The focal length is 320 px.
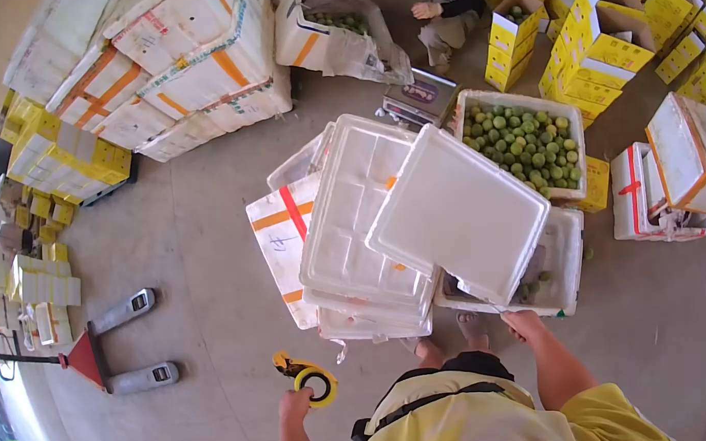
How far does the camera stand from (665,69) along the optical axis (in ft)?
3.31

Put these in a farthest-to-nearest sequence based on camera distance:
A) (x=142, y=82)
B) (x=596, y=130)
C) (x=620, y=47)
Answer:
(x=596, y=130)
(x=142, y=82)
(x=620, y=47)

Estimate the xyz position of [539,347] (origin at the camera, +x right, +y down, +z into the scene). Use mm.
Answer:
(375, 277, 536)

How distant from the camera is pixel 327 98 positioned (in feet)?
5.45

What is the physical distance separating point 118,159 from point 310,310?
5.483ft

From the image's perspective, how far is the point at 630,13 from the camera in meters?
0.59

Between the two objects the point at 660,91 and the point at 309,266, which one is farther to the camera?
the point at 660,91

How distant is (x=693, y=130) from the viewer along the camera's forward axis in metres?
0.58

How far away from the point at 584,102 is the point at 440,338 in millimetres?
1228

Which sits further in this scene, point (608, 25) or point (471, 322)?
point (471, 322)

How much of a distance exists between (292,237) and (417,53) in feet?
3.60

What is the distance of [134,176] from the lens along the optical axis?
177.5cm

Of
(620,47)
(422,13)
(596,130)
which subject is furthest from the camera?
(596,130)

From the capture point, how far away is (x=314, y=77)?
1559 mm

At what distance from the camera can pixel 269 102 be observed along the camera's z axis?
1.39 m

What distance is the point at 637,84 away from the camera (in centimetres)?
135.0

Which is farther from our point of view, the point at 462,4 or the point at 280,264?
the point at 462,4

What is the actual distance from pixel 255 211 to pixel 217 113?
23.20 inches

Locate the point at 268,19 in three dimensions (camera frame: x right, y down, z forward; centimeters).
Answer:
(-47.4, -99.8, 132.8)

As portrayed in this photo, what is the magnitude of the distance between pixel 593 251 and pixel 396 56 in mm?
1378

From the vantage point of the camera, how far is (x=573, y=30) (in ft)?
2.78

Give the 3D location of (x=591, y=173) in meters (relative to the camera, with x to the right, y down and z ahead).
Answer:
(1.088, -0.202, 1.130)

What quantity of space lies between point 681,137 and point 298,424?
1.49m
